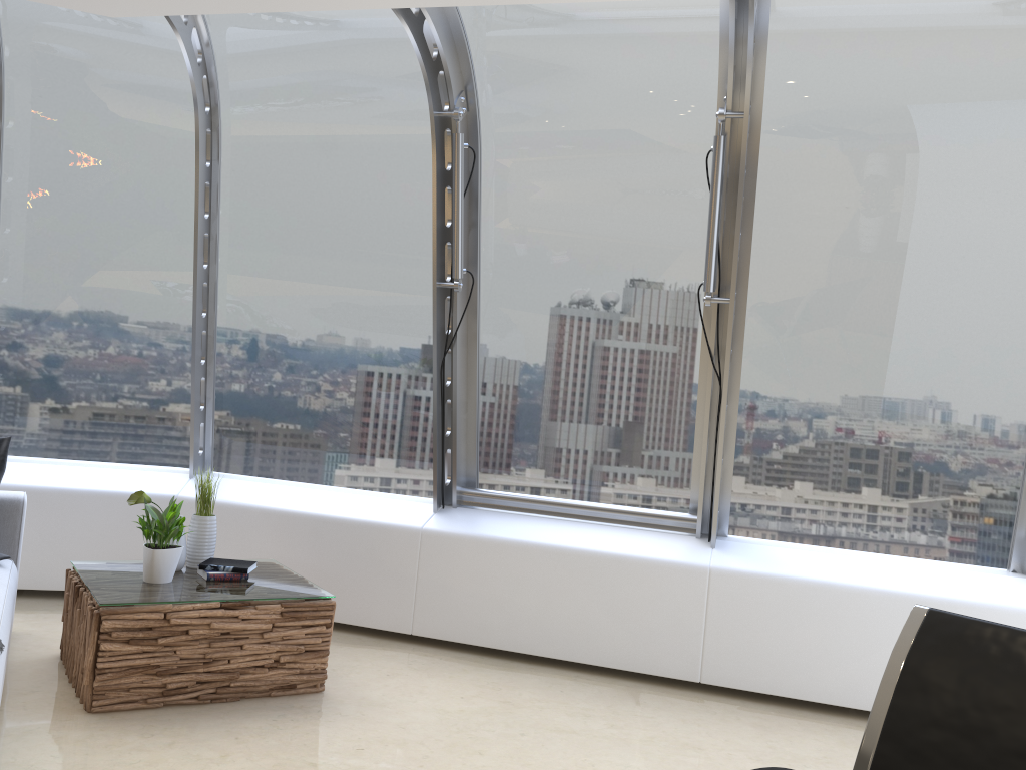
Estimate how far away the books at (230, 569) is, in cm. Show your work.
Opposite edges: (198, 565), (253, 570)
True size ≈ 25.4 cm
Size in pixels = √((253 − 198)² + (570 − 565)²) = 55 px
Focal length ≈ 890 px
Depth = focal length × true size / size in pixels = 890 × 25.4 / 55 = 411.0 cm
